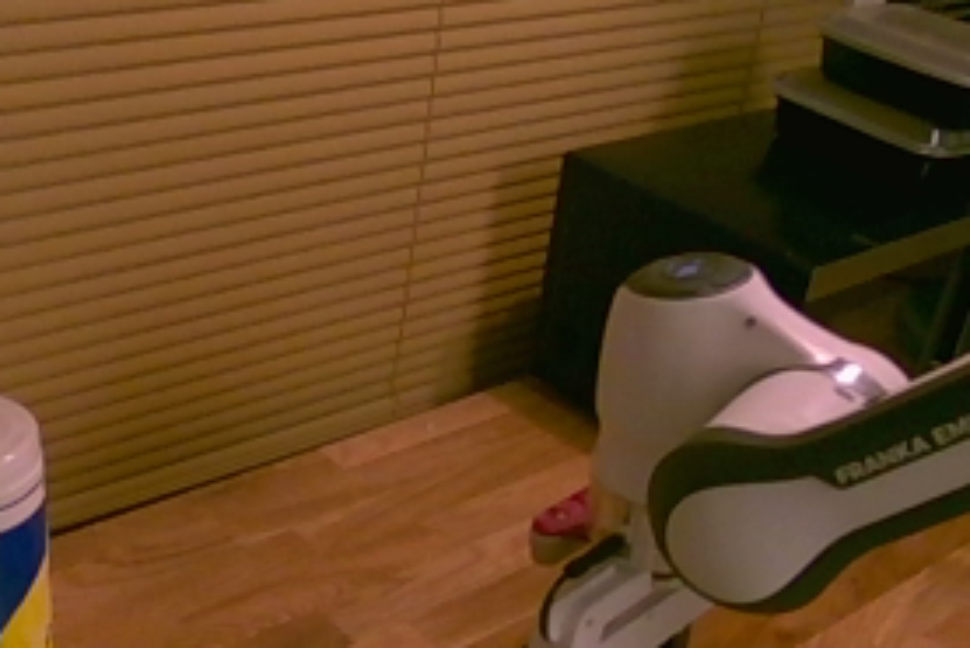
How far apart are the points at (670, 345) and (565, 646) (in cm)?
19.2
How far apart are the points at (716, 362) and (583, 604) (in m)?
0.16
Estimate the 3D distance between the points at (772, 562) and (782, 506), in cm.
3.0
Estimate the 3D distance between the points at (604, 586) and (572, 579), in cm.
2.2
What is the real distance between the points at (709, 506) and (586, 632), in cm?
16.6
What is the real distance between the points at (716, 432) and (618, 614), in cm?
18.2
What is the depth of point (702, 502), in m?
0.68
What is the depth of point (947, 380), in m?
0.60
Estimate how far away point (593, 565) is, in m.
0.82
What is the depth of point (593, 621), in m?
0.82
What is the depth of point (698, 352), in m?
0.75
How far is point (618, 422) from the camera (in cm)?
79.9
